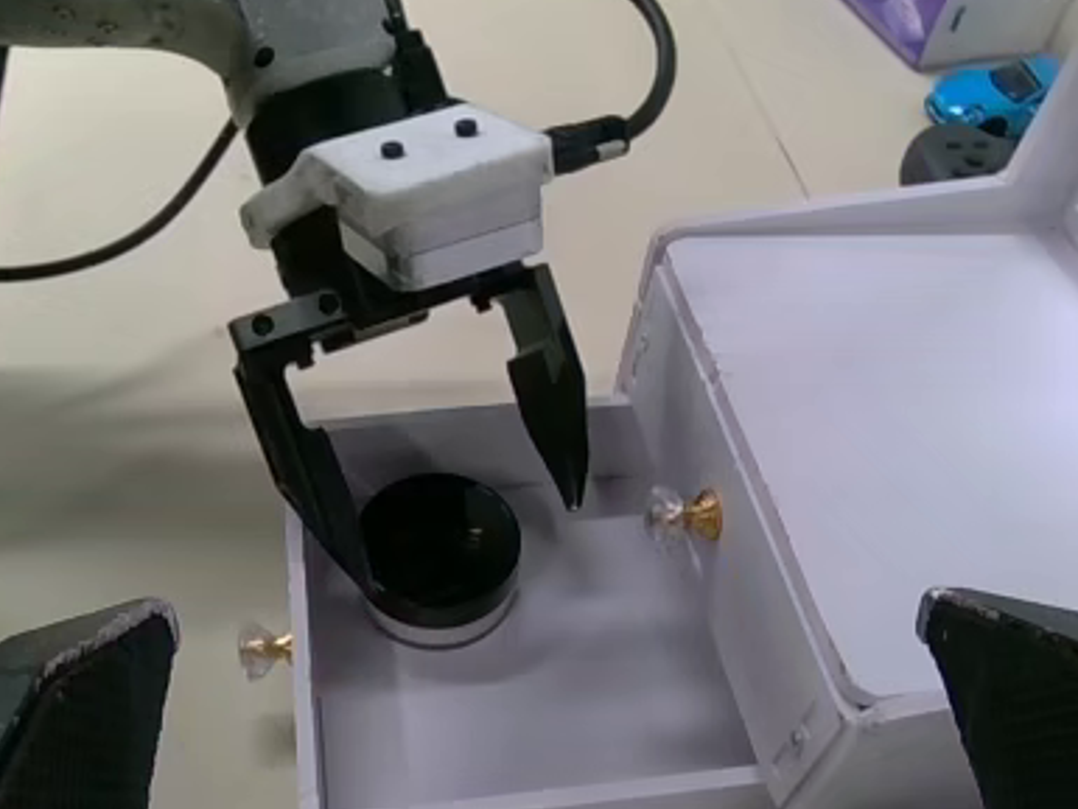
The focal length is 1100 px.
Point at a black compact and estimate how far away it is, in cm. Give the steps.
Location: (438, 533)
Edge pixels: (441, 474), (441, 648)
Apparent span = 648 − 474 = 174 px
Physical span ≈ 5.4 cm
Depth = focal length × physical span ÷ apparent span = 1100 × 5.4 ÷ 174 = 34.1 cm
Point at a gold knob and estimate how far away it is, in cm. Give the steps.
Location: (673, 519)
Edge pixels: (645, 515), (721, 515)
Apparent span = 721 − 645 = 76 px
Physical span ≈ 2.0 cm
Depth = focal length × physical span ÷ apparent span = 1100 × 2.0 ÷ 76 = 28.9 cm
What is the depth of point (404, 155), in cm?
24.8
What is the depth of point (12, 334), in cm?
43.9
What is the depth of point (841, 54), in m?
0.61
